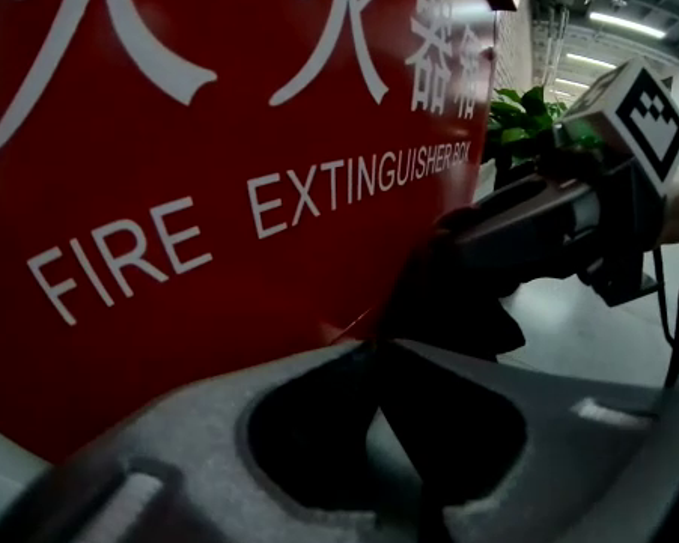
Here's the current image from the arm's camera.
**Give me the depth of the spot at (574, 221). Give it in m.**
0.09m

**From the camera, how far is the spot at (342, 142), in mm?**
66mm

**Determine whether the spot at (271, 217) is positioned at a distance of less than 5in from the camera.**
Yes

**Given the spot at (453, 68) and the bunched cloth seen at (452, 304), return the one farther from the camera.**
The bunched cloth seen at (452, 304)

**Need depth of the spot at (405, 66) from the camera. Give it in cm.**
6cm

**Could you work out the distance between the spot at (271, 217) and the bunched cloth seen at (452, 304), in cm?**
13cm

